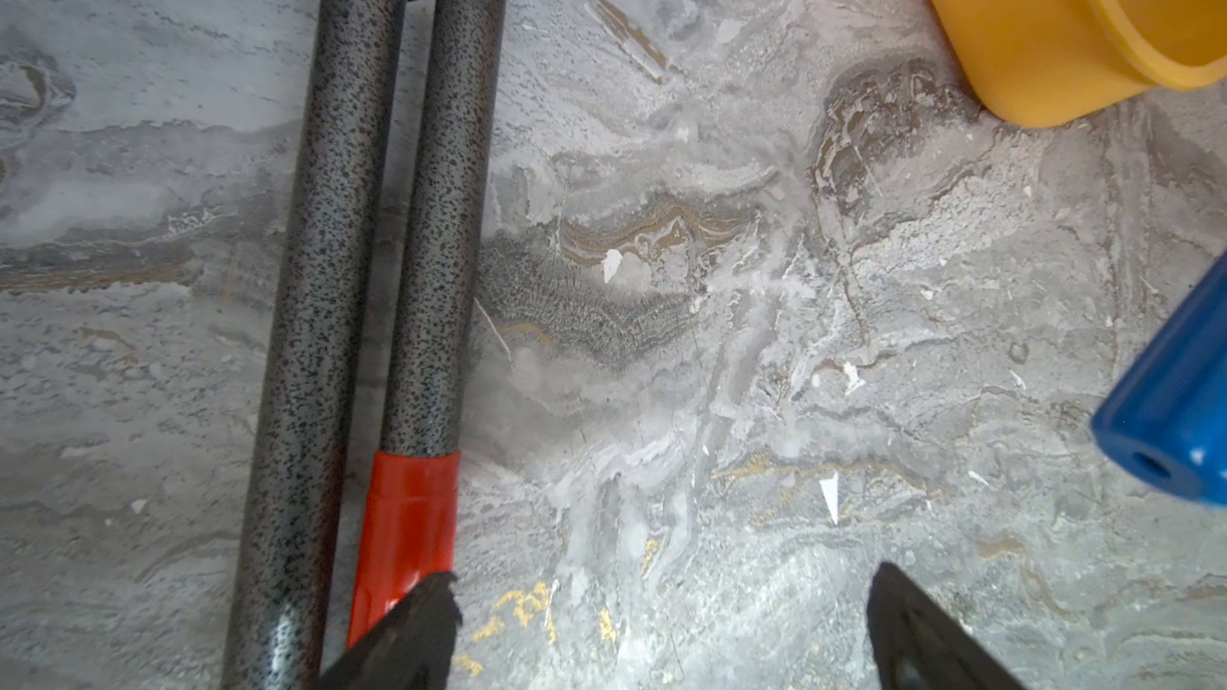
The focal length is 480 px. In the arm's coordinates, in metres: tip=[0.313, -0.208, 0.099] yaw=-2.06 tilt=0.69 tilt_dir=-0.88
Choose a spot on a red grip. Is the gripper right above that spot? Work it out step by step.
Red grip: pixel (411, 503)
Spot straight below the gripper: (593, 498)
Offset right in the picture ≈ -0.057 m
Offset up in the picture ≈ 0.006 m
Picture right, in the arm's axes = (cos(yaw), sin(yaw)) = (cos(-2.06), sin(-2.06)) = (-0.470, -0.883)
Picture up, in the arm's axes = (-sin(yaw), cos(yaw)) = (0.883, -0.470)
Move = offset right × picture right + offset up × picture up = -0.057 × (-0.470, -0.883) + 0.006 × (0.883, -0.470) = (0.032, 0.048) m
Goal = tip + move = (0.313, -0.208) + (0.032, 0.048) = (0.345, -0.160) m
Length of the move = √(0.032² + 0.048²) = 0.058 m
Lined up (within 0.02 m)? 0.058 ≥ 0.02, so no
